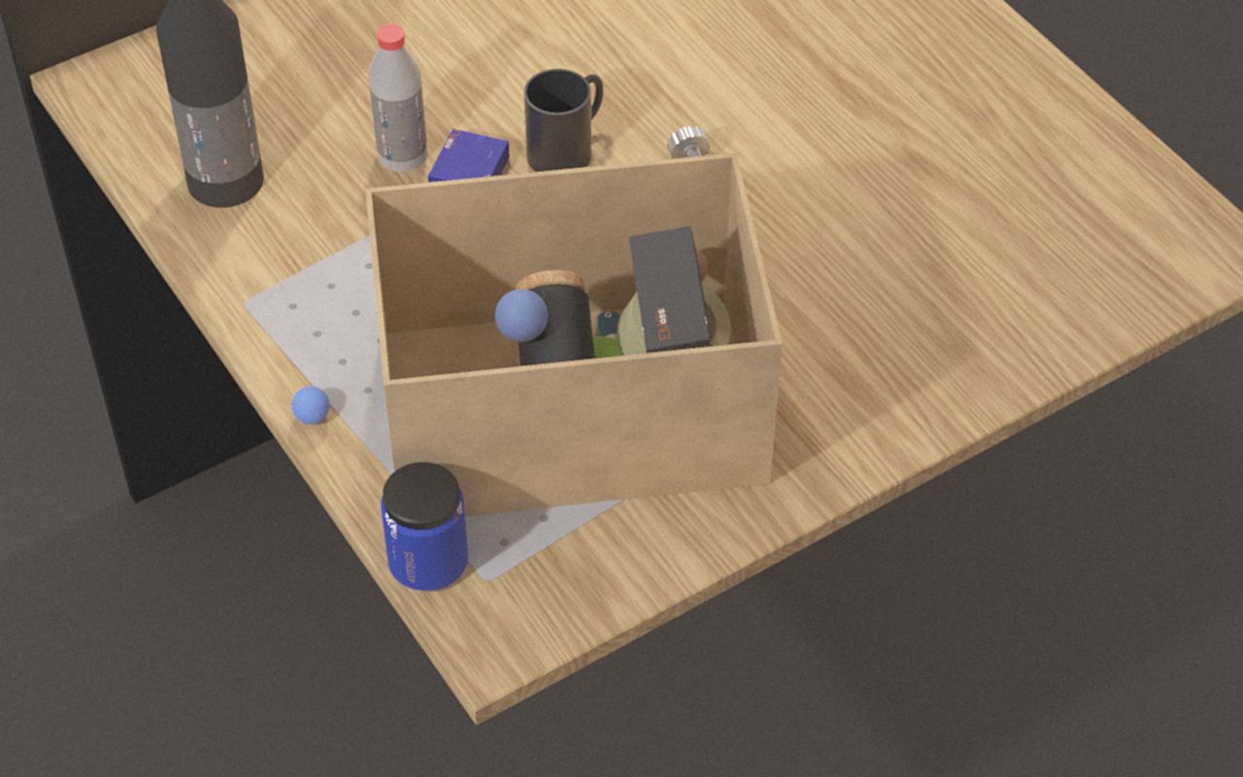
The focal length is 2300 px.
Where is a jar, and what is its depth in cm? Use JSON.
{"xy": [424, 526], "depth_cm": 219.3}
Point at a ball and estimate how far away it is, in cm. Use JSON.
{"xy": [521, 315], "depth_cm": 226.3}
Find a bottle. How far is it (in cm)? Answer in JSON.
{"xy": [397, 103], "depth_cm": 256.8}
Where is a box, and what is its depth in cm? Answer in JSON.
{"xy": [469, 157], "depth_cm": 262.7}
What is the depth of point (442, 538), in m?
2.212
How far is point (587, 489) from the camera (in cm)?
232.8
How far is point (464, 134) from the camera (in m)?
2.651
